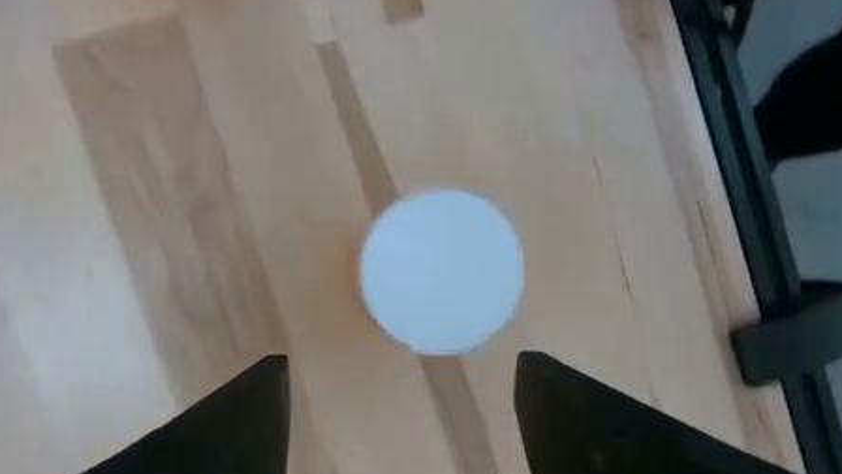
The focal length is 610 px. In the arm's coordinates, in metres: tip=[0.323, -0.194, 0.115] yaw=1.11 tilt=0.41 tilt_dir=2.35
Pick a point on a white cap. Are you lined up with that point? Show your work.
White cap: pixel (442, 269)
Going straight down, the gripper lands at: (337, 339)
Gap right in the picture ≈ 0.022 m
Gap up in the picture ≈ 0.023 m
Picture right, in the arm's axes = (cos(yaw), sin(yaw)) = (cos(1.11), sin(1.11)) = (0.445, 0.896)
Picture up, in the arm's axes = (-sin(yaw), cos(yaw)) = (-0.896, 0.445)
Move = gap right · picture right + gap up · picture up = 0.022 · (0.445, 0.896) + 0.023 · (-0.896, 0.445) = (-0.011, 0.030) m
Target = tip + move = (0.323, -0.194) + (-0.011, 0.030) = (0.312, -0.164) m
Distance to move = √((-0.011)² + 0.030²) = 0.032 m
Lined up (within 0.02 m)? 0.032 ≥ 0.02, so no
